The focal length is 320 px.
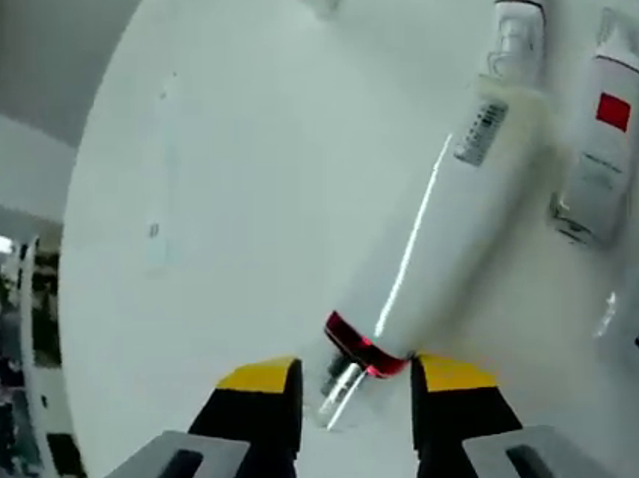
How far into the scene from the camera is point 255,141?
0.235 meters

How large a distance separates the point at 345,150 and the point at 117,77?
79.5cm

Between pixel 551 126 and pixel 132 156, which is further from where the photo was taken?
pixel 132 156

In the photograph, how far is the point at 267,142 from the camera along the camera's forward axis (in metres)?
0.227

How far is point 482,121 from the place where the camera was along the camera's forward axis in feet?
0.339

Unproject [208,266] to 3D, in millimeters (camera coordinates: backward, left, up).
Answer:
(-240, 87, -23)

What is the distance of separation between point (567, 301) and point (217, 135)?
11.18 inches

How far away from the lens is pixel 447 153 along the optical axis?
0.110 m

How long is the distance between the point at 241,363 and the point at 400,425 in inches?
4.47

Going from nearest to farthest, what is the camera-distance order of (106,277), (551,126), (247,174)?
(551,126)
(247,174)
(106,277)

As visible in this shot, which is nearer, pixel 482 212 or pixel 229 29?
pixel 482 212

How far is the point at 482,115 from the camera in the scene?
0.104 meters

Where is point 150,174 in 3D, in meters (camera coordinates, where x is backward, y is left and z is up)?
(-0.337, 0.202, 0.071)

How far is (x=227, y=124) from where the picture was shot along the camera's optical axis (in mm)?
262

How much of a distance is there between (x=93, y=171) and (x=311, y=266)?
23.65 inches

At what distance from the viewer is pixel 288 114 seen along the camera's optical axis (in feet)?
0.725

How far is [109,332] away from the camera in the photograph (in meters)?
0.350

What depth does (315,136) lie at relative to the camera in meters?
0.202

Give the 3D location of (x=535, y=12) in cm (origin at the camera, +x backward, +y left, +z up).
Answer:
(-10.3, -10.7, 11.2)

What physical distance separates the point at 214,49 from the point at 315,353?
35.0 centimetres

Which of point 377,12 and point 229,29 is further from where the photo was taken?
point 229,29

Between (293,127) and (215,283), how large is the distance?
0.127 m

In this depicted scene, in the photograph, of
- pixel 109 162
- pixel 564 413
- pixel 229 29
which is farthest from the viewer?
pixel 109 162
